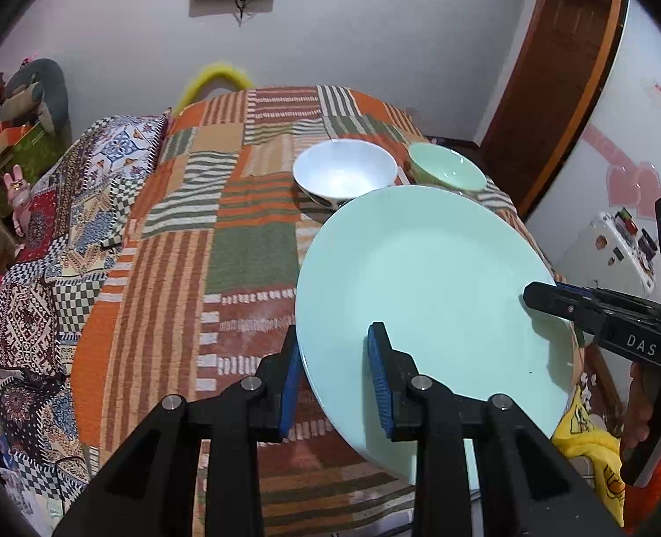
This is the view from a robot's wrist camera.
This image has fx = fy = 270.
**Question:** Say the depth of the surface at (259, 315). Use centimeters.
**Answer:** 26.1

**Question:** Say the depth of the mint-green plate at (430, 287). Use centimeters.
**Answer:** 14.9

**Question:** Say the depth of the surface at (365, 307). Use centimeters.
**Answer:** 13.2

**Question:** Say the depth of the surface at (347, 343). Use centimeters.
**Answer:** 11.7

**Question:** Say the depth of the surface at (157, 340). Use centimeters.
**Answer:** 23.3

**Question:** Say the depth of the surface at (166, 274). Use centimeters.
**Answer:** 28.1

